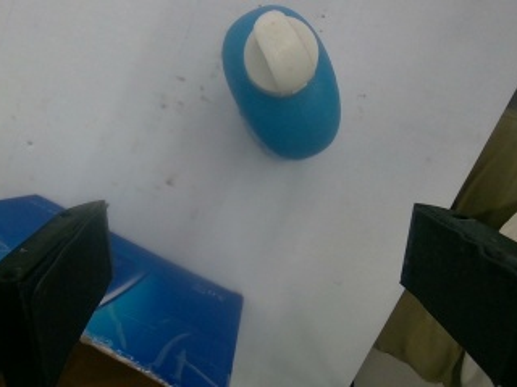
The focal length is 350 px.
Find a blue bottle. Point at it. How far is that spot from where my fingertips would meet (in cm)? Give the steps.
Where the fingertips would meet: pixel (251, 217), depth ~ 11.4 cm
Blue bottle: pixel (277, 62), depth ~ 14.5 cm
Forward = object depth - fingertip depth = 14.5 - 11.4 = 3.1 cm
Right of the fingertips ~ 1.3 cm
Down from the fingertips ~ -6.2 cm
Distance = sqrt(forward**2 + right**2 + down**2) = sqrt(3.1**2 + 1.3**2 + (-6.2)**2) = 7.1 cm
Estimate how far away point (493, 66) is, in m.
0.316
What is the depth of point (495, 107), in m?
0.320
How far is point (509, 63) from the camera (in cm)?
31.5
